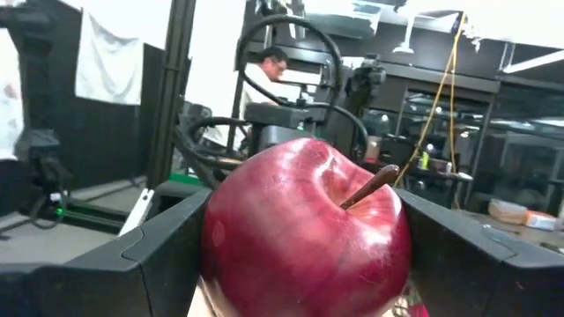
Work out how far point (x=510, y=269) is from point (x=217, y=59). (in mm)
around 3946 millimetres
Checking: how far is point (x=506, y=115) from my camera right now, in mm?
around 4320 millimetres
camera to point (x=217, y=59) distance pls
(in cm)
around 369.5 centimetres
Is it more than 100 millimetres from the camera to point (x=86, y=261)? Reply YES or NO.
NO
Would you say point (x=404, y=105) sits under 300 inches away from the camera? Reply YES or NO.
YES
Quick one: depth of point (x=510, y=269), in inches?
around 2.4 inches
